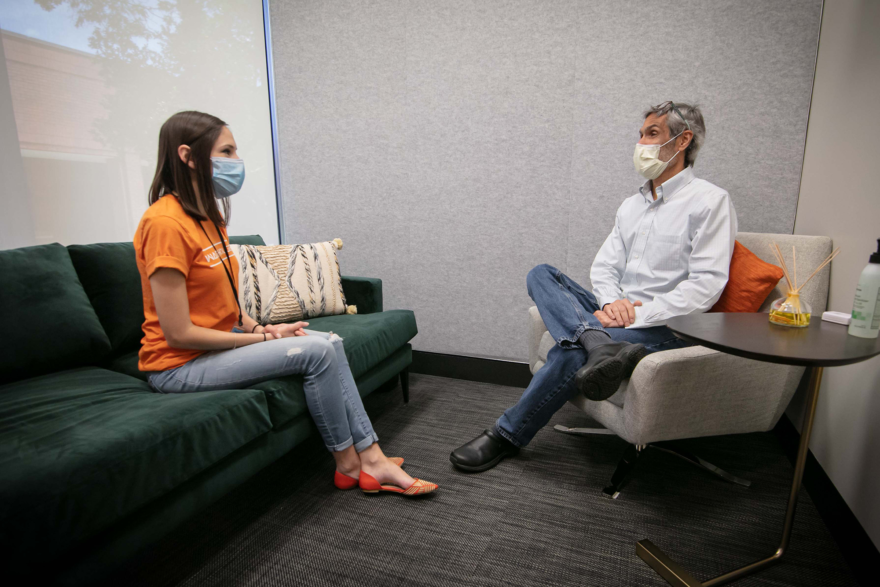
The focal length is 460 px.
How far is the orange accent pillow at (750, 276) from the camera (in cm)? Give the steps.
Opposite edges: (738, 241), (711, 312)
Actual span: about 25.3 cm
Apparent span = sqrt((738 - 711)^2 + (312 - 241)^2) = 76 px
Distance = focal length * actual span / apparent span = 460 * 25.3 / 76 = 153.1 cm
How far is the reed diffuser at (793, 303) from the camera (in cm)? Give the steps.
Opposite edges: (792, 246), (792, 326)
Actual span: about 20.4 cm
Apparent span = 326 - 246 = 80 px
Distance = focal length * actual span / apparent span = 460 * 20.4 / 80 = 117.3 cm
